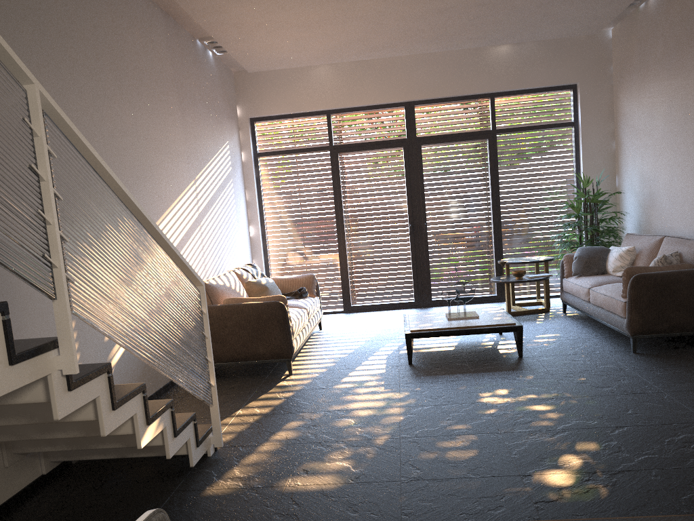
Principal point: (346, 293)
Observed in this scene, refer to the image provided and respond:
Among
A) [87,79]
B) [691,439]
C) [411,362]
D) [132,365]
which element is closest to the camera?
[691,439]

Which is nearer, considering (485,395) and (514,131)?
(485,395)

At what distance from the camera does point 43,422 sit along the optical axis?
8.16ft

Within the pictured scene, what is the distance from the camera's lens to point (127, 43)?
16.4ft

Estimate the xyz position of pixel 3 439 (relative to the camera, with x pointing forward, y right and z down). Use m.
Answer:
(2.83, -1.62, 0.69)

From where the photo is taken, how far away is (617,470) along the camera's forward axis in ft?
9.81

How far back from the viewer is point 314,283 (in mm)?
7363

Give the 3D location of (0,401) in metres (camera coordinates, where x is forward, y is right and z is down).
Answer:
(2.17, -1.25, 0.39)

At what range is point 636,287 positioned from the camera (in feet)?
16.7

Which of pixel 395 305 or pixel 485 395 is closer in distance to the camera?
pixel 485 395

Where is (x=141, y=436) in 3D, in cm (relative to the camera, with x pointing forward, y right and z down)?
(273, -94, 65)

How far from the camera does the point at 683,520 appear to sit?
1166mm

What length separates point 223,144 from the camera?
7652 millimetres

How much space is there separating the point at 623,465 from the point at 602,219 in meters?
5.35

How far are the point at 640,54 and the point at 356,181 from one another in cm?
387

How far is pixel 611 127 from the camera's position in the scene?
810cm

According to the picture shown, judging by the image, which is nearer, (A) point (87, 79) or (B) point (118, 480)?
(B) point (118, 480)

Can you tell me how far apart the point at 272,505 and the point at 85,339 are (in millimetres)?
1898

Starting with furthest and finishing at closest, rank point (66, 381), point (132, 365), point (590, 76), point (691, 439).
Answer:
point (590, 76), point (132, 365), point (691, 439), point (66, 381)

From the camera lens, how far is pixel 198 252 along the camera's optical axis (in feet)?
21.0

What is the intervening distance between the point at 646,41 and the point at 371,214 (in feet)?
13.0

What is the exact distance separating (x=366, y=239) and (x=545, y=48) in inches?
138

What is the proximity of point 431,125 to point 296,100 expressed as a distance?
6.33 feet
